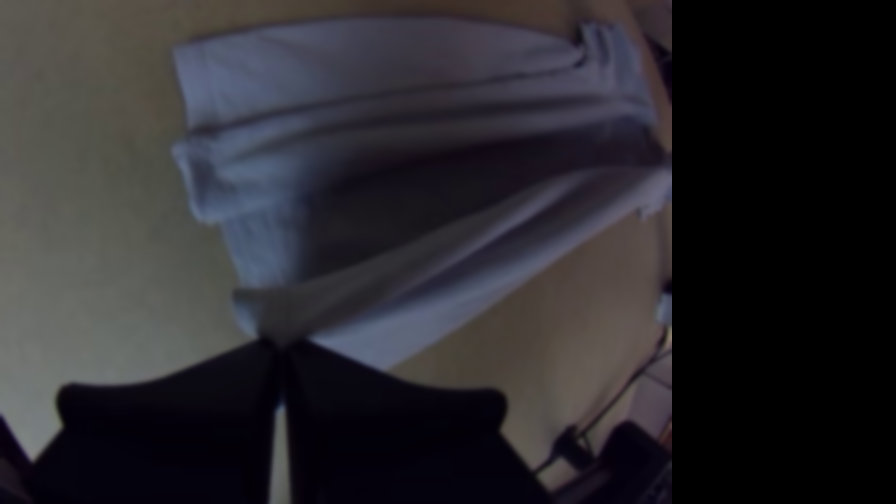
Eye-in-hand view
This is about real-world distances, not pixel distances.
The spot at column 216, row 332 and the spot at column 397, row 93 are 20.0 cm apart.
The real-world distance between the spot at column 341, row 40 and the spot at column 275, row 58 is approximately 4.8 cm.
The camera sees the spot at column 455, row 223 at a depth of 20.4 cm.
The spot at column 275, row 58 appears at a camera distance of 18.1 cm.
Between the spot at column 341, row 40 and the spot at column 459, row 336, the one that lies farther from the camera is the spot at column 459, row 336.
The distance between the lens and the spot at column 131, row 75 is 16.4 cm.
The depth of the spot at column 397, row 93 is 20.0 cm.
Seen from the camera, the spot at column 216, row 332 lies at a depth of 19.1 cm.
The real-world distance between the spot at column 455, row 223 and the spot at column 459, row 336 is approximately 8.6 cm.
